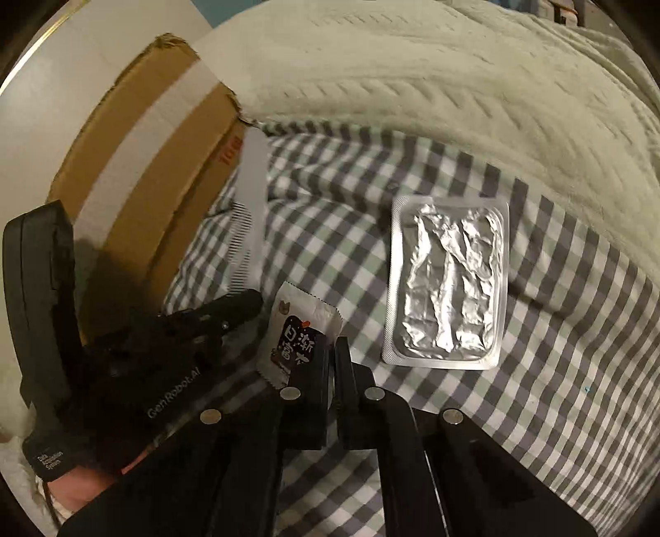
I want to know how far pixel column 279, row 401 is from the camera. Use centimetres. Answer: about 7.2 cm
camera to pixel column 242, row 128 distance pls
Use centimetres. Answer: about 20.3 cm
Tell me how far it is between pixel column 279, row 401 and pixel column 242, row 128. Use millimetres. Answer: about 232 mm
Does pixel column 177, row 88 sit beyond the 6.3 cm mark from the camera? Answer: yes
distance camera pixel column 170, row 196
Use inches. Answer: about 6.9 in
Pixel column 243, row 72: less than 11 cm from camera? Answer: no
